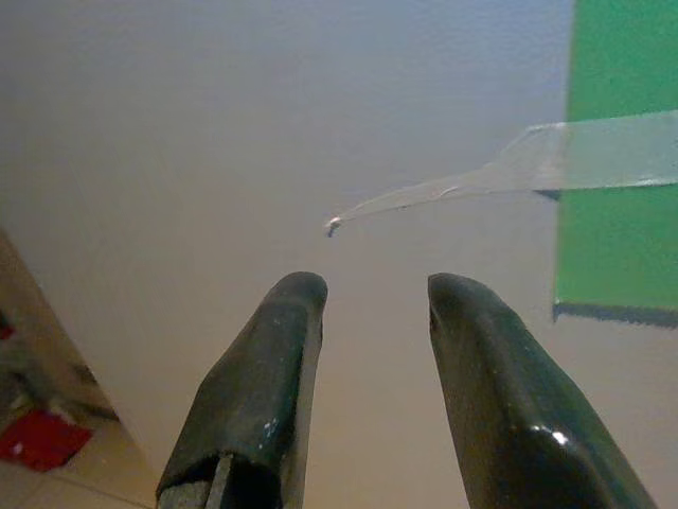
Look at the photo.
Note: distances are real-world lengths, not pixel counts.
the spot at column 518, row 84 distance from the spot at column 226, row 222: 280mm
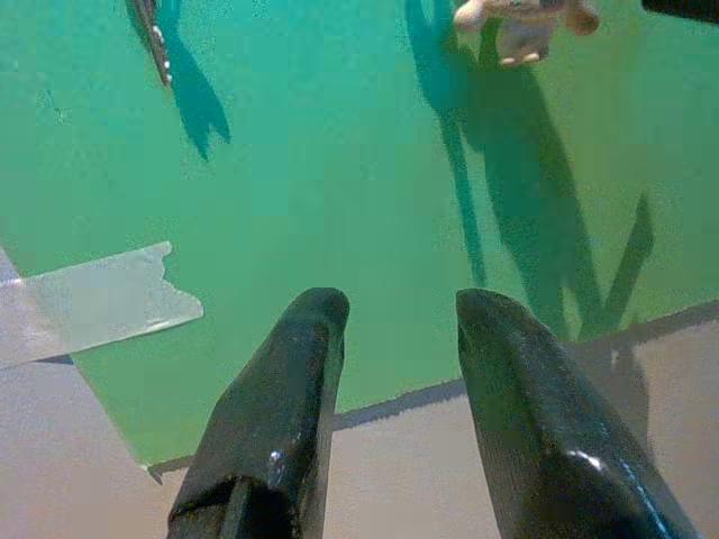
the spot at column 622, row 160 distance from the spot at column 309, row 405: 257mm
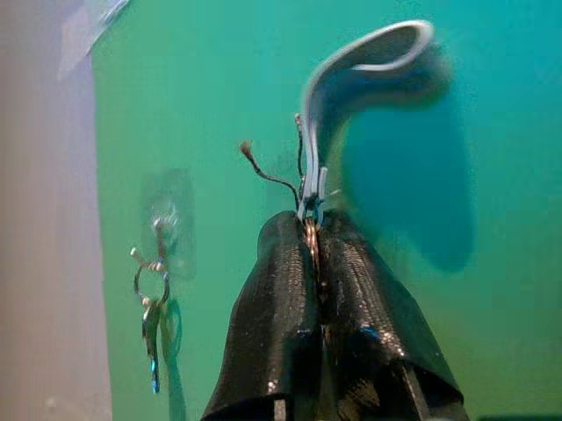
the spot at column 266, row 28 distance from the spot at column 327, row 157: 55mm
